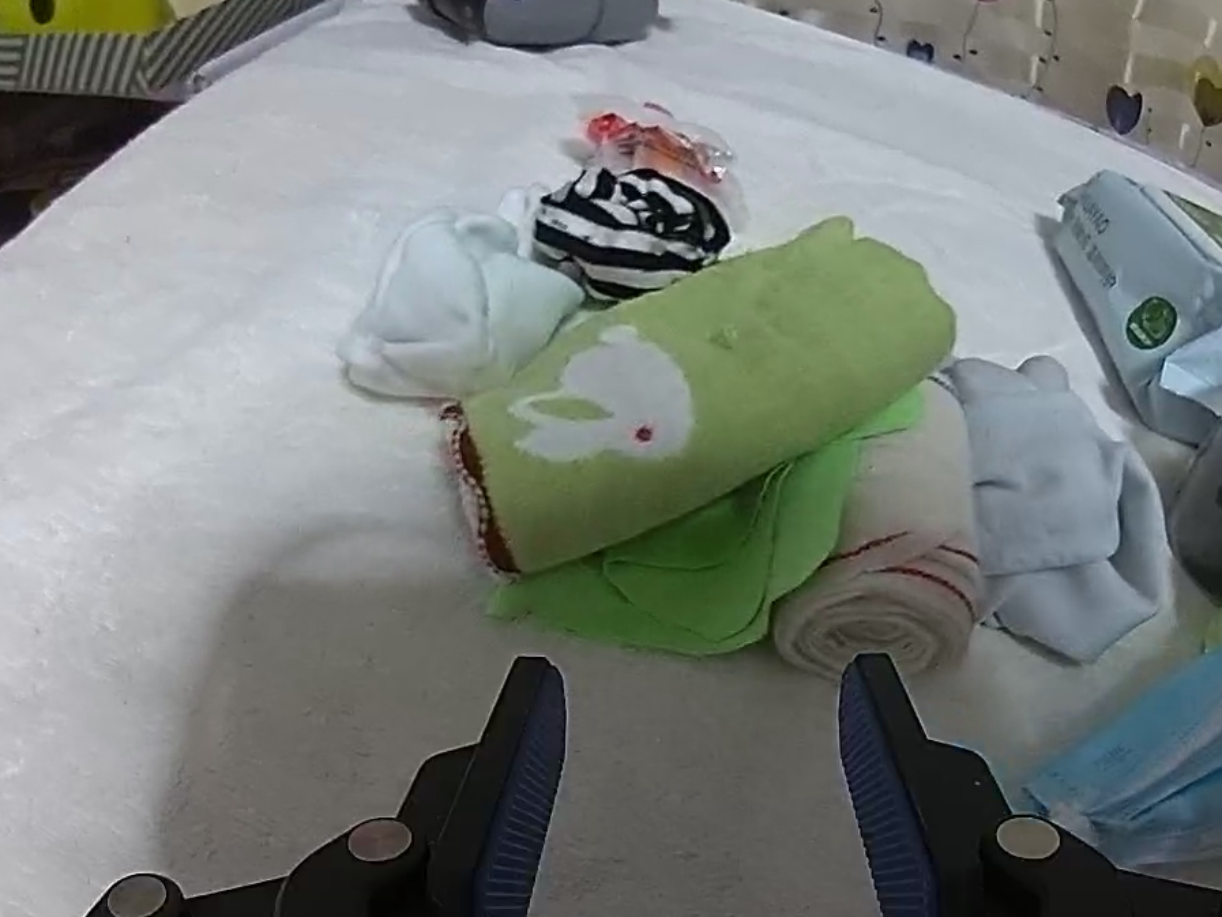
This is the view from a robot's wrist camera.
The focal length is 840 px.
Depth reading at the blue pleated face mask at pixel <1188, 777>? (Unit: cm)
Answer:
15.2 centimetres.
What size is the bright green cloth at pixel <650, 408> along its longest edge? (Unit: cm)
Answer:
10.6 centimetres.
I want the one farther from the camera, the wet wipes pack at pixel <1188, 303> or the bright green cloth at pixel <650, 408>.
Answer:
The wet wipes pack.
